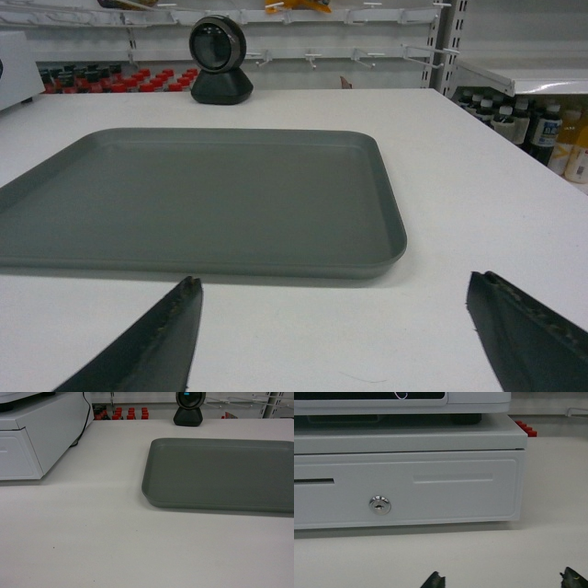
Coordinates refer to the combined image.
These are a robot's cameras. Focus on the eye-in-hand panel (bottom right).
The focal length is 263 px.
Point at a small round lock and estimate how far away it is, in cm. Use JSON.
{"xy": [379, 505], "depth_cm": 27.4}
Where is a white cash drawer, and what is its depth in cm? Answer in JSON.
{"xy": [394, 488], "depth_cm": 26.9}
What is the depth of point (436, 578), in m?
0.092
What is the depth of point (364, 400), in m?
0.231
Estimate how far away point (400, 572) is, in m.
0.249
